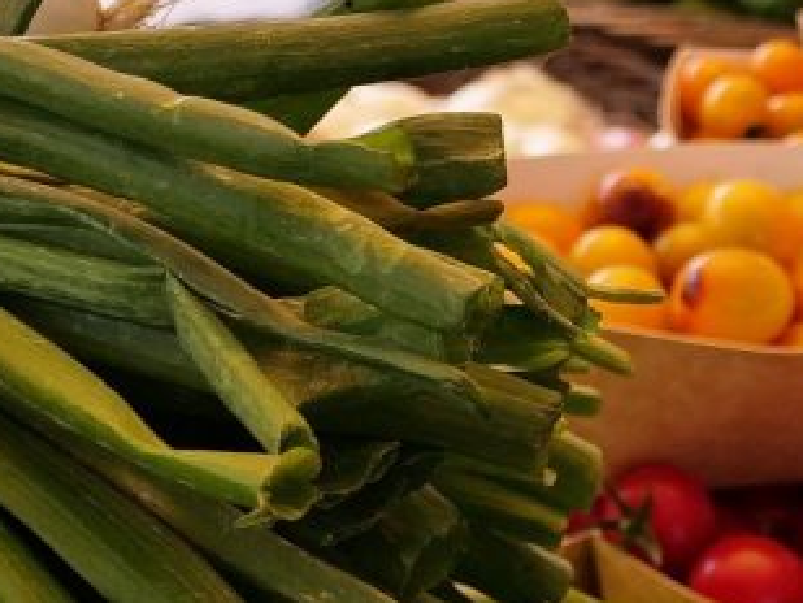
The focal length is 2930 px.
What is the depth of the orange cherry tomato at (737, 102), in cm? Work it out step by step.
Opposite edges: (696, 108), (768, 107)
Actual size ≈ 2.4 cm
Size in pixels = √((768 − 696)² + (108 − 107)²) = 72 px
Distance = focal length × actual size / size in pixels = 2930 × 2.4 / 72 = 97.7 cm
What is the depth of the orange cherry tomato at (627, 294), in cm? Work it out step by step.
Opposite edges: (592, 297), (667, 297)
Actual size ≈ 2.2 cm
Size in pixels = 667 − 592 = 75 px
Distance = focal length × actual size / size in pixels = 2930 × 2.2 / 75 = 85.9 cm
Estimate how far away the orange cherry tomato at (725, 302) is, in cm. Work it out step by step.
Opposite edges: (671, 296), (794, 296)
Actual size ≈ 3.5 cm
Size in pixels = 794 − 671 = 123 px
Distance = focal length × actual size / size in pixels = 2930 × 3.5 / 123 = 83.4 cm
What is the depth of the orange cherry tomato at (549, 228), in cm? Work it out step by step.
Opposite edges: (506, 204), (571, 247)
Actual size ≈ 2.4 cm
Size in pixels = √((571 − 506)² + (247 − 204)²) = 78 px
Distance = focal length × actual size / size in pixels = 2930 × 2.4 / 78 = 90.2 cm
